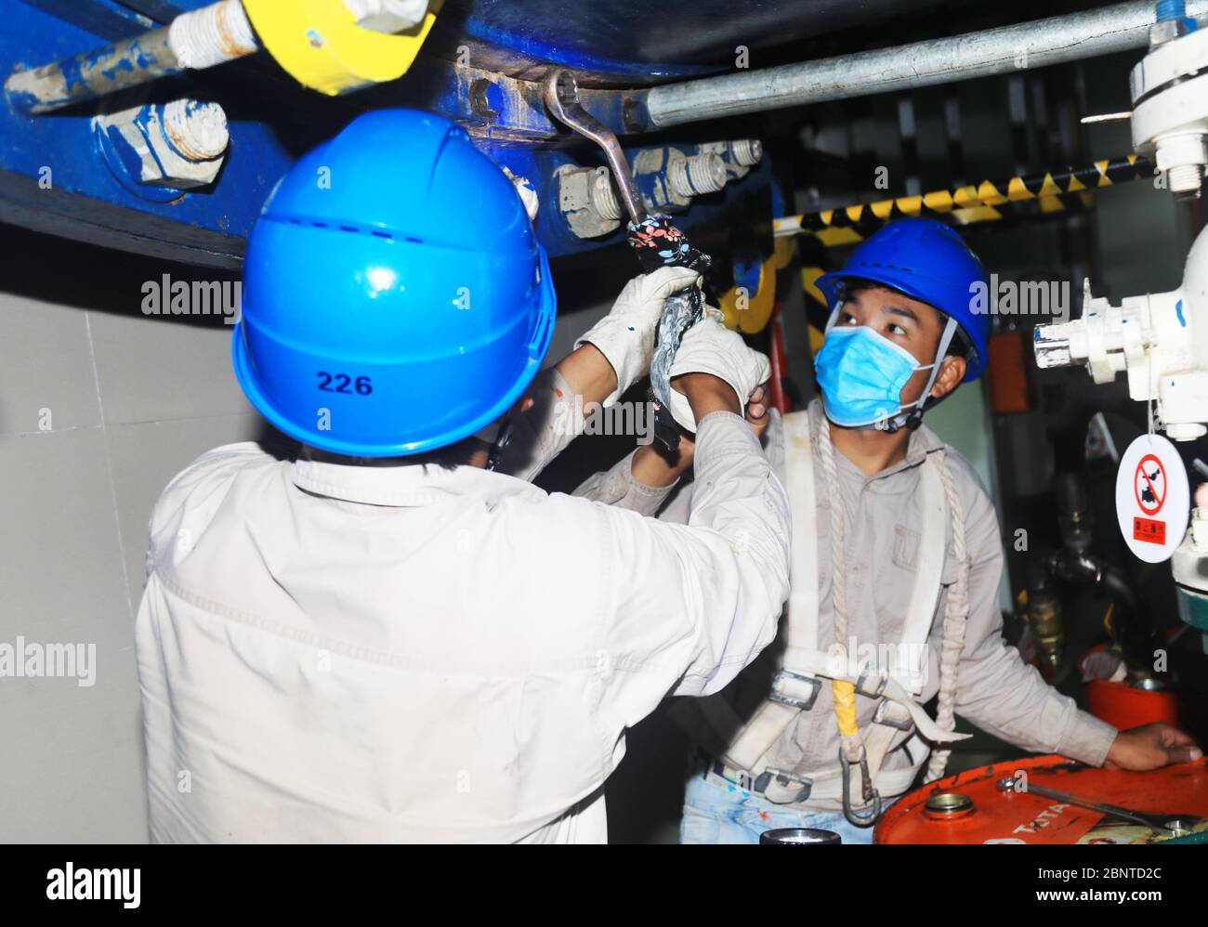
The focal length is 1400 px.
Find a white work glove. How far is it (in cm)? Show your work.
Location: (636, 323)
Edges: (604, 404), (669, 267)
Size in pixels = √((669 - 604)² + (404 - 267)²) = 152 px
Real size ≈ 14.4 cm
Distance = focal length · real size / size in pixels = 1400 · 14.4 / 152 = 132.6 cm
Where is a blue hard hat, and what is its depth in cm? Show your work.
Location: (393, 293)
Edges: (345, 454), (443, 118)
Size in pixels = √((443 - 345)² + (454 - 118)²) = 350 px
Real size ≈ 26.7 cm
Distance = focal length · real size / size in pixels = 1400 · 26.7 / 350 = 106.8 cm
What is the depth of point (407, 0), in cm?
97.8
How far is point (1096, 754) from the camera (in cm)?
157.8
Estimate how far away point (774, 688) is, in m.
1.571
